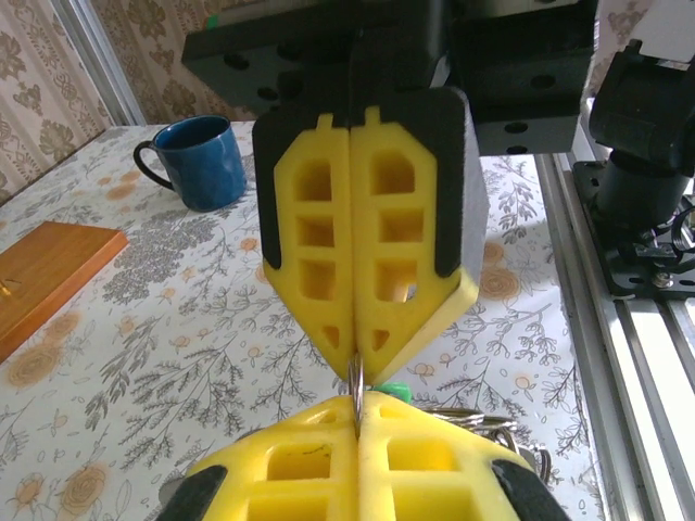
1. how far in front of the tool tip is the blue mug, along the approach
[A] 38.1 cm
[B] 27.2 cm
A
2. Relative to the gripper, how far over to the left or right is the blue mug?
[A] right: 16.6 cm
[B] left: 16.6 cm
B
